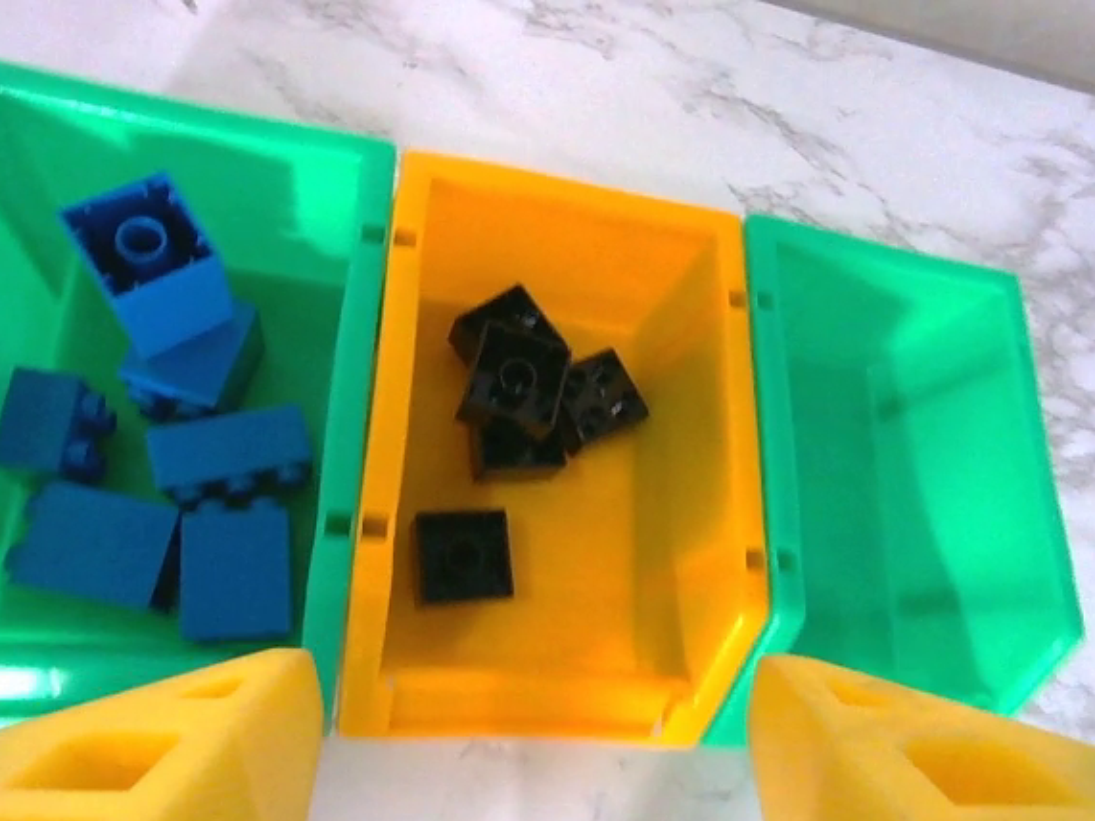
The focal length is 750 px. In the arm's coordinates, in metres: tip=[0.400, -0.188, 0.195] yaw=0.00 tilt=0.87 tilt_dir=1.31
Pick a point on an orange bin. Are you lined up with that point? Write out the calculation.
Orange bin: at (572, 250)
Where the gripper would land, going straight down: (403, 693)
Error right in the image ≈ 0.050 m
Error up in the image ≈ 0.154 m
Image right, in the arm's axes = (cos(yaw), sin(yaw)) = (cos(0.00), sin(0.00)) = (1.000, 0.000)
Image up, in the arm's axes = (-sin(yaw), cos(yaw)) = (0.000, 1.000)
Move = error right × image right + error up × image up = 0.050 × (1.000, 0.000) + 0.154 × (0.000, 1.000) = (0.050, 0.154) m
New position = tip + move = (0.400, -0.188) + (0.050, 0.154) = (0.450, -0.034) m
Distance to move = √(0.050² + 0.154²) = 0.162 m
Lined up (within 0.02 m)? 0.162 ≥ 0.02, so no
